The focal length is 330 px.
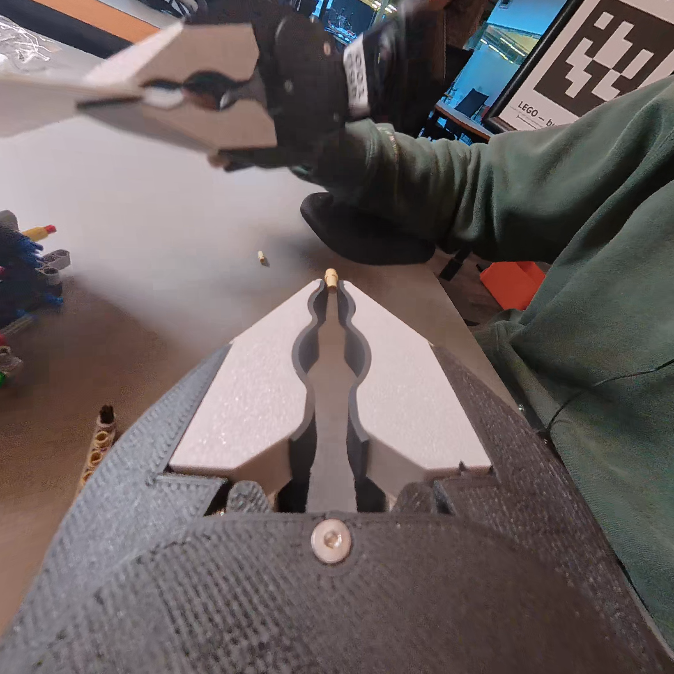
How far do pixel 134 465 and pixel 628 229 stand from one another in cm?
34.6

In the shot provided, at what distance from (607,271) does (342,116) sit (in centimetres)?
23.9

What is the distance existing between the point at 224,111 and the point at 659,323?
314 millimetres

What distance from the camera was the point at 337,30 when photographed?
4.18 metres

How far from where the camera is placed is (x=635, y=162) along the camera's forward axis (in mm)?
276

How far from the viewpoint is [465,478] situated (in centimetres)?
6.6

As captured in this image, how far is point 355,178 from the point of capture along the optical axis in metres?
0.32

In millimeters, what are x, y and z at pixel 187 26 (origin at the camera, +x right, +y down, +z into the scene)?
(-75, -157, 155)

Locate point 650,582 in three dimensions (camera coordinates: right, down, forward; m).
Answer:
(0.187, 0.145, 0.211)

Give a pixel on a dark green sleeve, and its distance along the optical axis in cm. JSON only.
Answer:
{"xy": [494, 185], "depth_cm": 36.3}

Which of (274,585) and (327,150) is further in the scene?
(327,150)

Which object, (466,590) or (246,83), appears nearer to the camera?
(466,590)

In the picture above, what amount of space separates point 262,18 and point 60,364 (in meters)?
0.22

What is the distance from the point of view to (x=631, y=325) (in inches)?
9.64

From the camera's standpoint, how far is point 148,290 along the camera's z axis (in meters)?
0.22

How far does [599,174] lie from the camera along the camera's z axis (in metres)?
0.29

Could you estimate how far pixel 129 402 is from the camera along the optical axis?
6.64 inches

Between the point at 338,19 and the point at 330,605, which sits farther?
the point at 338,19

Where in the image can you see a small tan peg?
[331,276]
